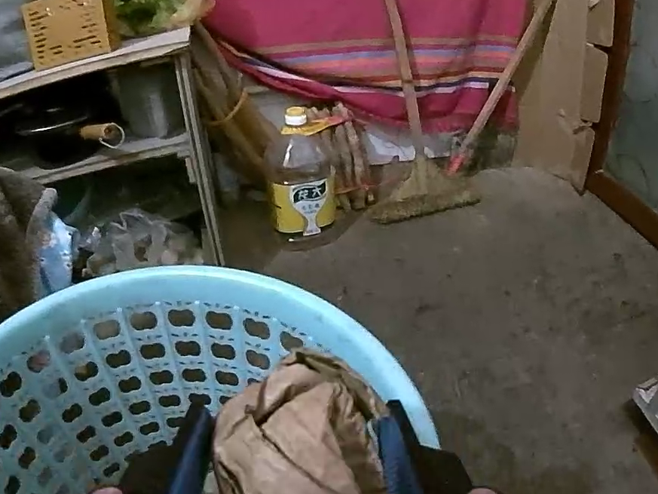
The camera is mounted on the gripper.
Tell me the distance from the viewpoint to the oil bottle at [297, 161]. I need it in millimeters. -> 1041
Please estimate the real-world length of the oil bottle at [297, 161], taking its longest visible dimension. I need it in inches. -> 12.2
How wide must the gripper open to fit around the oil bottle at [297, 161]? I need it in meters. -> 0.143
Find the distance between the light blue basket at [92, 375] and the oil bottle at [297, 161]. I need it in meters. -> 0.854
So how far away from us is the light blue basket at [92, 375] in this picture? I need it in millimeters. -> 274
